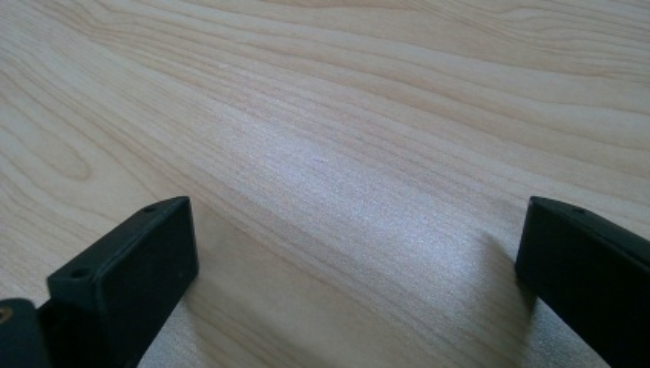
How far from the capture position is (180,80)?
0.428ft

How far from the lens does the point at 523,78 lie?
12.8 centimetres

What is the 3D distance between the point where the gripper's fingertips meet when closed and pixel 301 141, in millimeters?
27

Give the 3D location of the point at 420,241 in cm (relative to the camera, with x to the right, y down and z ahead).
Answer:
(2.9, 1.7, 10.1)

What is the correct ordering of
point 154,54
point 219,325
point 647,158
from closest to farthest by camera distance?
point 219,325, point 647,158, point 154,54

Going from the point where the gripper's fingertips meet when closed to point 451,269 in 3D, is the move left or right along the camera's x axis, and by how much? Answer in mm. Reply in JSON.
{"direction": "right", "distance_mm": 28}

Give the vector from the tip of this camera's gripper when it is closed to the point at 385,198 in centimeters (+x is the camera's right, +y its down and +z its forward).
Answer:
(1.1, -0.2, -0.5)

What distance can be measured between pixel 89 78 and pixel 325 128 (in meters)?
0.098

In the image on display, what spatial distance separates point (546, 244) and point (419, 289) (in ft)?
0.114

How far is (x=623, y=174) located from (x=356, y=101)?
0.302ft

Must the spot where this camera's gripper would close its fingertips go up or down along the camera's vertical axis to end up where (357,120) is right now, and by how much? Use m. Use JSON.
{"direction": "up", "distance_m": 0.029}

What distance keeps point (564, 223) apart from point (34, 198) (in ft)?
0.495

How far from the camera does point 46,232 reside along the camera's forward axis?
4.07 inches

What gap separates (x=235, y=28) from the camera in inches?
5.65

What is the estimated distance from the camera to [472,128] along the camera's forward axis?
0.387ft

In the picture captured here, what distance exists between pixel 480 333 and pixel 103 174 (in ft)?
0.417

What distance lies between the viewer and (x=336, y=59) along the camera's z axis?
134 mm

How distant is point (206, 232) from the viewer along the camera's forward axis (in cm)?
10.3

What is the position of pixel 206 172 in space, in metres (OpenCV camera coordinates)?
(-0.040, -0.004, 0.112)

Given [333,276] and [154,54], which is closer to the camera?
[333,276]

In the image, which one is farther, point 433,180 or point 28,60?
point 28,60

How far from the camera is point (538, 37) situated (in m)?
0.138

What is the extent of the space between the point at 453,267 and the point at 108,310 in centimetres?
8.5

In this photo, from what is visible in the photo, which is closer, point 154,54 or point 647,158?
point 647,158

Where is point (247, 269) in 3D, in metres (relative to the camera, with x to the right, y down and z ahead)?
(-0.023, 0.025, 0.098)

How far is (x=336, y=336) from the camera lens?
89 millimetres

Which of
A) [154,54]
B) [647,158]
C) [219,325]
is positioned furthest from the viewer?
[154,54]
